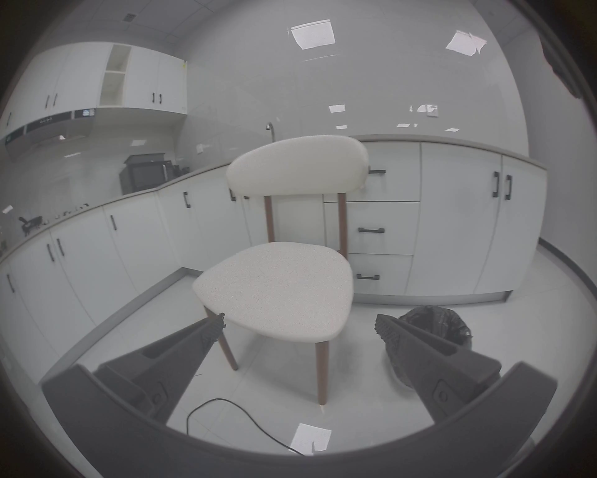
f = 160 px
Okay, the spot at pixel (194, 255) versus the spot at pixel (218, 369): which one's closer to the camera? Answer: The spot at pixel (218, 369)
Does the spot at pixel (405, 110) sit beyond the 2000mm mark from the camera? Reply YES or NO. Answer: NO
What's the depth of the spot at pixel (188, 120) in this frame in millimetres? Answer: Roughly 1225mm
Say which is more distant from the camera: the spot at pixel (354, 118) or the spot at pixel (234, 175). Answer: The spot at pixel (354, 118)
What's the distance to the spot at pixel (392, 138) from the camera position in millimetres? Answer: Roughly 438mm
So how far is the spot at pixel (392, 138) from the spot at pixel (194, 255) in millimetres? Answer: Roughly 1295mm
